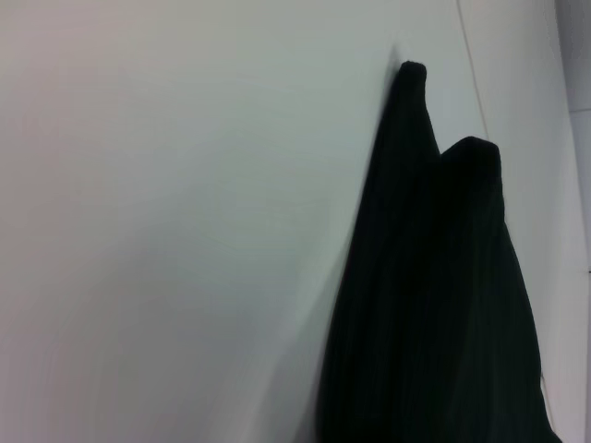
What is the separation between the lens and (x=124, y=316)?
0.118 m

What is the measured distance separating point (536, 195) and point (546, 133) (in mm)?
131

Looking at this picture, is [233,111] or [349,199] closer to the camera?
[233,111]

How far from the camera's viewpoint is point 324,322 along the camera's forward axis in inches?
7.59

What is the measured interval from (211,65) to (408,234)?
13.3 cm

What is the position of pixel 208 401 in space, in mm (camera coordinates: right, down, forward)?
(-20, 44, 140)

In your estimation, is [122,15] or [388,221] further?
[388,221]

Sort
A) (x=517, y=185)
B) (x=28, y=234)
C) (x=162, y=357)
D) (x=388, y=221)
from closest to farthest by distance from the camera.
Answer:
(x=28, y=234), (x=162, y=357), (x=388, y=221), (x=517, y=185)

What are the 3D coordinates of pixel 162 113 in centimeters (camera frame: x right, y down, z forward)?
(-2.9, -2.6, 13.1)

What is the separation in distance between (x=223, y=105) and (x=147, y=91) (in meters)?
0.028

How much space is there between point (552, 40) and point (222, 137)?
809mm

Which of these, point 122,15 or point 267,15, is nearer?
point 122,15

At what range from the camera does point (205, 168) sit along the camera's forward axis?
0.143 metres

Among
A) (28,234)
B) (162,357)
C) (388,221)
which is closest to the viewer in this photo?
(28,234)

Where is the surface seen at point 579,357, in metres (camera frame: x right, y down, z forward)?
(0.469, 0.216, 0.920)

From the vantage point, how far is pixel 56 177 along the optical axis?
10.7 cm

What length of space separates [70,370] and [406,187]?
185mm

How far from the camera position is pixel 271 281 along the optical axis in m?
0.167

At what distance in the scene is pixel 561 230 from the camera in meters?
0.805

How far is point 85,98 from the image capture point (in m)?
0.113

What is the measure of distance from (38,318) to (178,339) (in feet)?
0.122

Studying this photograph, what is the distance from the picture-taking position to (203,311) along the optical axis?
140mm

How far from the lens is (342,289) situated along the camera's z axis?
0.673ft
